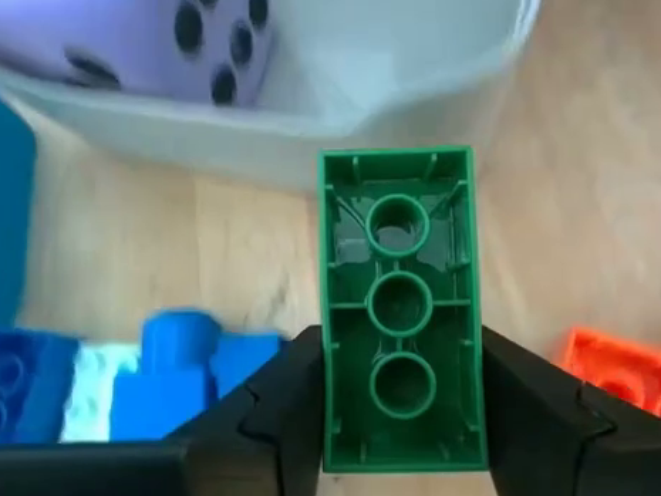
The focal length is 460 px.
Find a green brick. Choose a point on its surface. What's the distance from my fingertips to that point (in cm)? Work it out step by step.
Where the fingertips would meet: at (391, 340), depth ≈ 11.0 cm
Green brick: at (397, 192), depth ≈ 10.0 cm
Ahead = object depth - fingertip depth = 10.0 - 11.0 = -1.0 cm
Right of the fingertips ≈ 0.0 cm
Down from the fingertips ≈ -3.4 cm
Total distance = sqrt(ahead^2 + right^2 + down^2) = sqrt((-1.0)^2 + 0.0^2 + (-3.4)^2) = 3.5 cm
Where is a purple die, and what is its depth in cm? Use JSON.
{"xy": [172, 49], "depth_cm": 14.5}
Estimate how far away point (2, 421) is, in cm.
15.8
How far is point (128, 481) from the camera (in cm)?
3.5
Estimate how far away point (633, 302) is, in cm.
15.1
